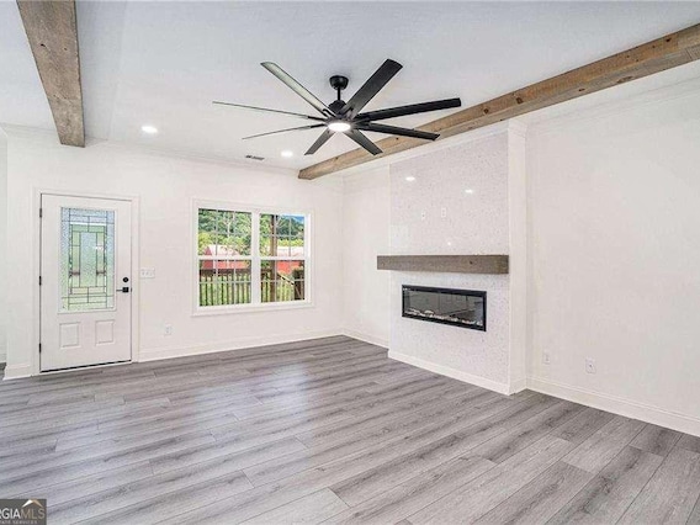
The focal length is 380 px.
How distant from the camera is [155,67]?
2909mm

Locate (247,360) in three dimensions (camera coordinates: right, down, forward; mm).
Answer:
(-1365, 1310, 5116)

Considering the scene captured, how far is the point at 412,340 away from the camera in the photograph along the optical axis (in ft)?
16.4

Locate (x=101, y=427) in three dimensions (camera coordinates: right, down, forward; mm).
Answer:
(-2000, 1330, 3134)

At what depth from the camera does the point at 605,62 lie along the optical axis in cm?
264

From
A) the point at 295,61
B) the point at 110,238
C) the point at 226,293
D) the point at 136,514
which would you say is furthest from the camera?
the point at 226,293

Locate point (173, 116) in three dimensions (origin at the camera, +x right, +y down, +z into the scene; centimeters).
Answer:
(-180, -149, 394)

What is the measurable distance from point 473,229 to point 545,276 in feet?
2.94

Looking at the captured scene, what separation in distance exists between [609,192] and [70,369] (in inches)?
244

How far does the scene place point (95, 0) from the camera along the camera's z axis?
2.16 meters

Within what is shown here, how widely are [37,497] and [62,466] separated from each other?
1.11 feet

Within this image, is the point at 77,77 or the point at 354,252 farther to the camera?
the point at 354,252

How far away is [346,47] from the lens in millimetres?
2579

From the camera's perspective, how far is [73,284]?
4726 millimetres

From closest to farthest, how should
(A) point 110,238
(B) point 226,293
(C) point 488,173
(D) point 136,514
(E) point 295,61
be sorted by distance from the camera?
(D) point 136,514 → (E) point 295,61 → (C) point 488,173 → (A) point 110,238 → (B) point 226,293

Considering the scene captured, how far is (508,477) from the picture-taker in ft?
7.82

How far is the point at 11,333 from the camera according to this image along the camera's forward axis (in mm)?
4446

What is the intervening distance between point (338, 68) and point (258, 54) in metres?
0.58

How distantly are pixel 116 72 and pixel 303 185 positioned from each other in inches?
140

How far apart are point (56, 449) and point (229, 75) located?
304cm

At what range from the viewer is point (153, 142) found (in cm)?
487

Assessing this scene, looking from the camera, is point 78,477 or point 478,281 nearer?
point 78,477
